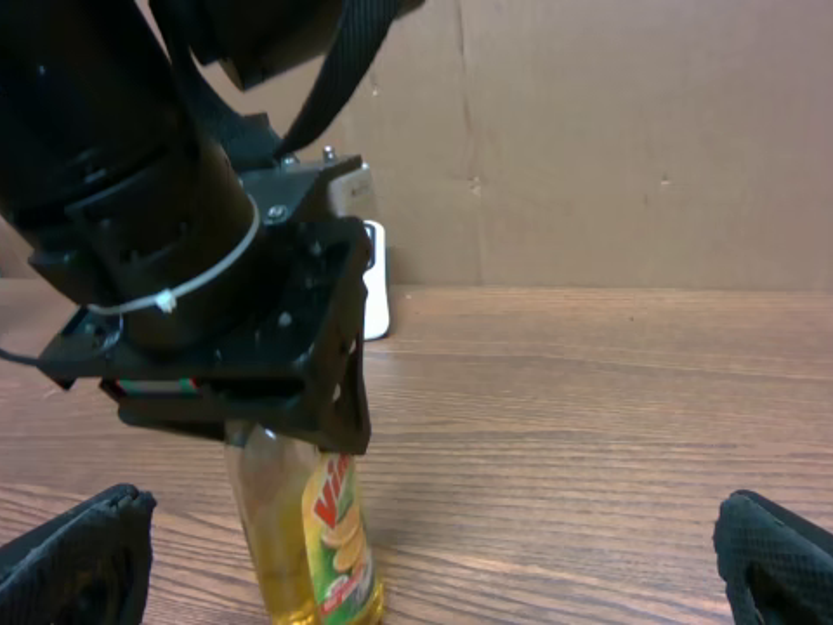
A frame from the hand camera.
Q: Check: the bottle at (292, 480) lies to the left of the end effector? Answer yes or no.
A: Yes.
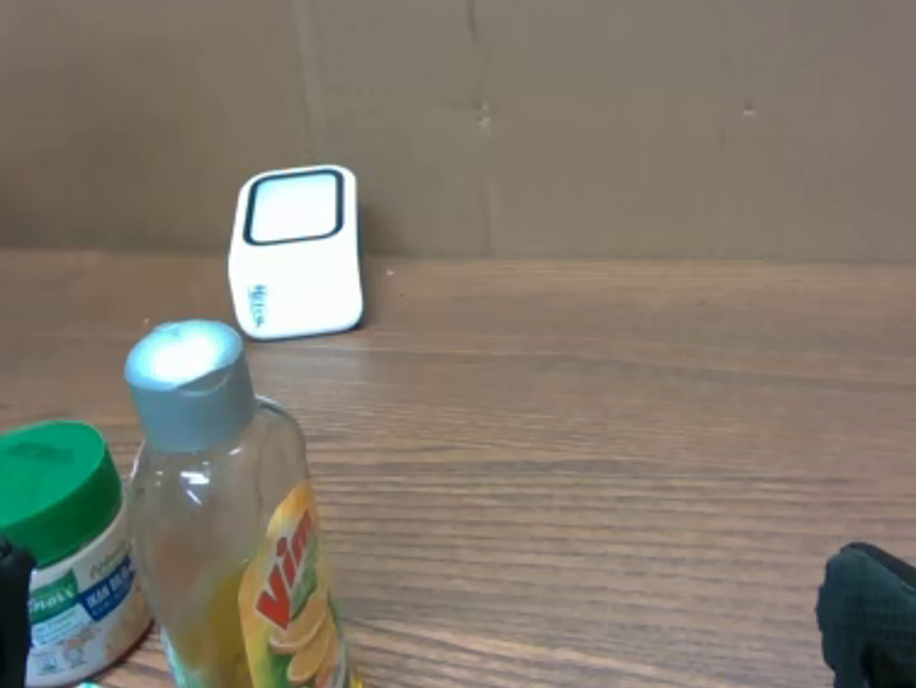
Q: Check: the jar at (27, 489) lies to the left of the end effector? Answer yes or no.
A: Yes.
